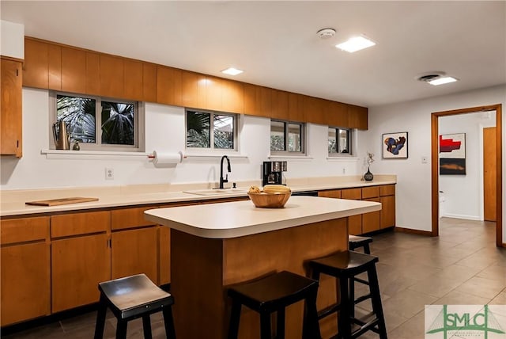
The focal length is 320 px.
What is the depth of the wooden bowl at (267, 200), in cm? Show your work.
Edge pixels: (248, 195), (290, 196)
True span: about 26.7 cm
Apparent span = sqrt((290 - 248)^2 + (196 - 195)^2) = 42 px
Depth = focal length * true span / apparent span = 320 * 26.7 / 42 = 203.4 cm
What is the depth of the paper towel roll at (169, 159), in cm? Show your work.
Edge pixels: (152, 159), (182, 160)
True span: about 32.5 cm
Apparent span = sqrt((182 - 152)^2 + (160 - 159)^2) = 30 px
Depth = focal length * true span / apparent span = 320 * 32.5 / 30 = 346.7 cm
